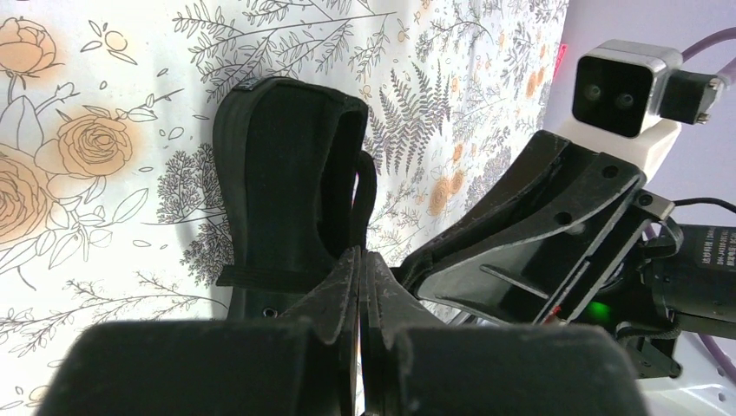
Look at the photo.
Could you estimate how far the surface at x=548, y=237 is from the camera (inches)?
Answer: around 7.2 in
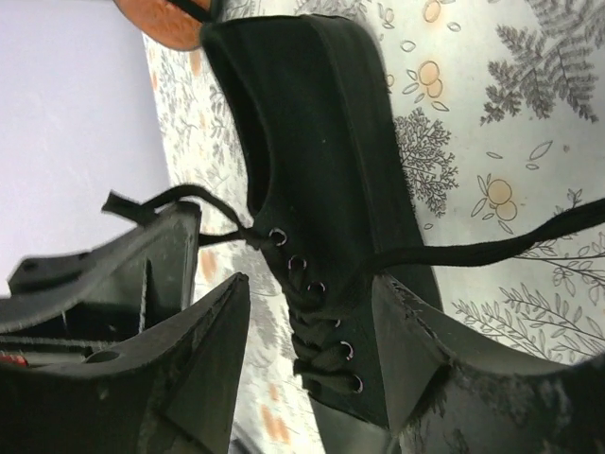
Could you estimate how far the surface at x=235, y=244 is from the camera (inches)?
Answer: around 17.1 in
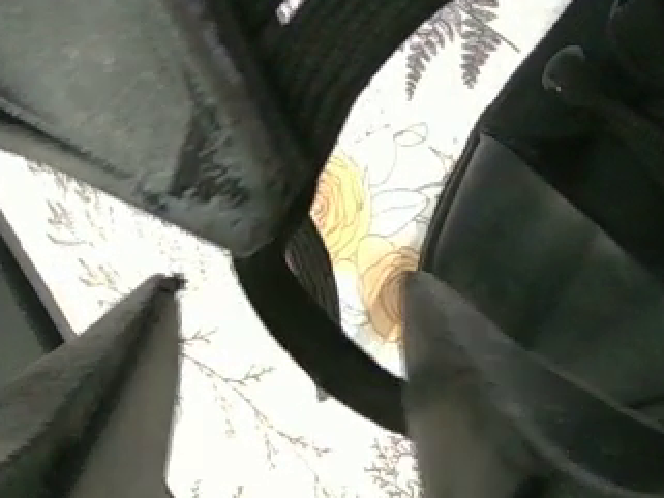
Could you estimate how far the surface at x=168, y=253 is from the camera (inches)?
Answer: around 12.3 in
